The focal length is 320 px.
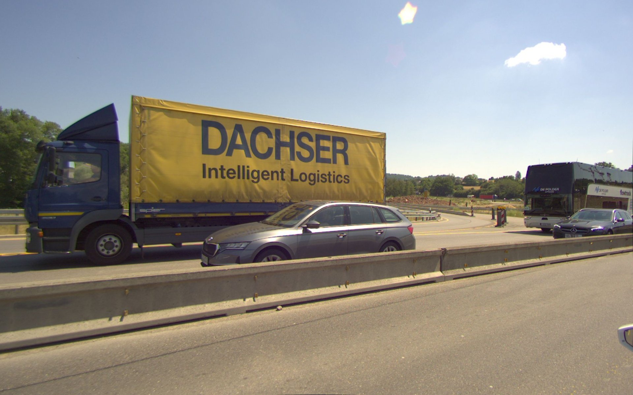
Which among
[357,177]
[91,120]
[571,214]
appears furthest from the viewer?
[571,214]

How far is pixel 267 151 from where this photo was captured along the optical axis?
866 cm

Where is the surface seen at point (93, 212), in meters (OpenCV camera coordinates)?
(-4.70, 0.26, 6.76)

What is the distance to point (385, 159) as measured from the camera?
1088 centimetres

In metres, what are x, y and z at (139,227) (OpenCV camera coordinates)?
(-4.33, 0.64, 7.86)

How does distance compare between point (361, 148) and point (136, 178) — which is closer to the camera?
point (136, 178)

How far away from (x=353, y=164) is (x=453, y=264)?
15.2 ft

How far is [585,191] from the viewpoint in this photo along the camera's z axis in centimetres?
1868

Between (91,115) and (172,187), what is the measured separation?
6.92 ft

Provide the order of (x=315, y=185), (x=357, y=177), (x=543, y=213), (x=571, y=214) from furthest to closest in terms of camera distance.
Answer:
(x=543, y=213)
(x=571, y=214)
(x=357, y=177)
(x=315, y=185)

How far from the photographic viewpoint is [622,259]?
9035 millimetres

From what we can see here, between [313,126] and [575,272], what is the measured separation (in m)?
7.24

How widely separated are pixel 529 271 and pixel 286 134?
6.68 meters

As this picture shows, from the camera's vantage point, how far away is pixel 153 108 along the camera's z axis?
7.04 meters

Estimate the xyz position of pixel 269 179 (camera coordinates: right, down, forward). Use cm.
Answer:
(-133, -53, 870)

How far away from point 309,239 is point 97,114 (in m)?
5.23

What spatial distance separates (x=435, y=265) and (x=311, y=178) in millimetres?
4388

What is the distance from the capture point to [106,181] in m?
6.94

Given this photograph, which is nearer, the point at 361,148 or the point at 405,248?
the point at 405,248

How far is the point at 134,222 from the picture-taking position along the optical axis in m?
7.69

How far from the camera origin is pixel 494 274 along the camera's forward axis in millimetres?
6783

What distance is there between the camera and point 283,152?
29.2 ft
